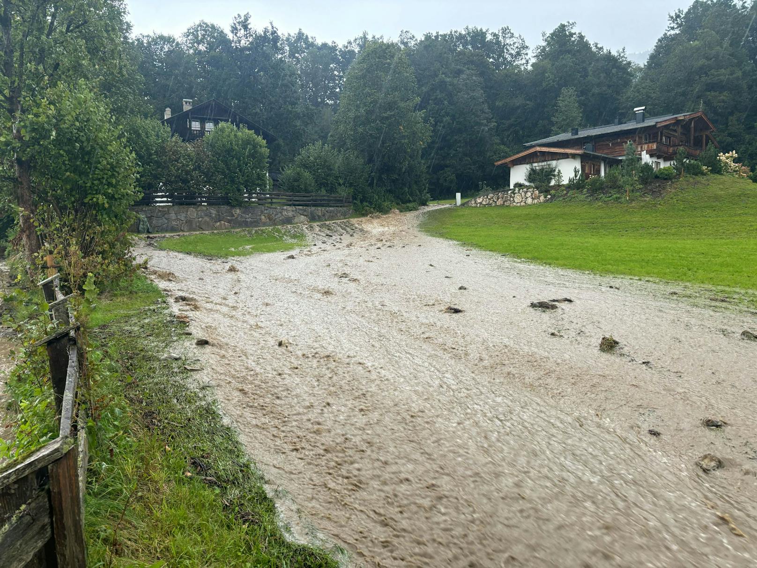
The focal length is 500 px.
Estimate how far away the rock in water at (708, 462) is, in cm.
453.9
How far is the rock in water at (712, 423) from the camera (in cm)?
528.5
